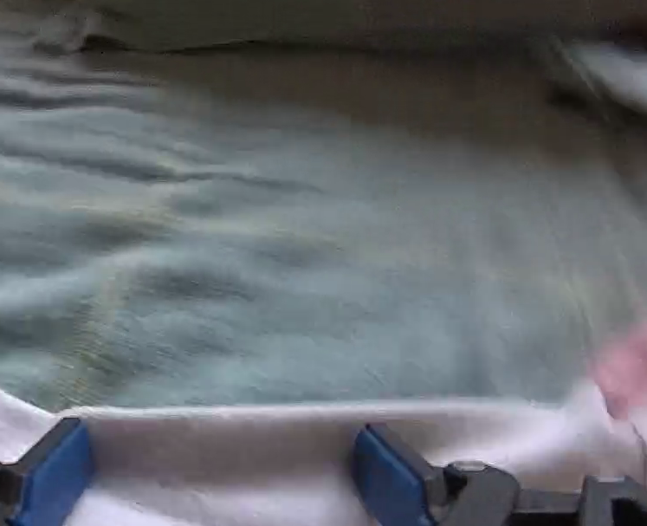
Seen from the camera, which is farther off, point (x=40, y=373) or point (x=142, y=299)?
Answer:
Point (x=142, y=299).
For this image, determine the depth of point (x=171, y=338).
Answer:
~18.6 cm.
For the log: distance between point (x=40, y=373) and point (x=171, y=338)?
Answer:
~4.0 cm.
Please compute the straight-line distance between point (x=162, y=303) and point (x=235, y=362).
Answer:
~3.3 cm.
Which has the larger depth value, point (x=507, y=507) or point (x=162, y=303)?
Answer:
Point (x=162, y=303).
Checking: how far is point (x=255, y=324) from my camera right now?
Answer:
~19.6 cm.
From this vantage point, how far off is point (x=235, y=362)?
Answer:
~18.2 cm.
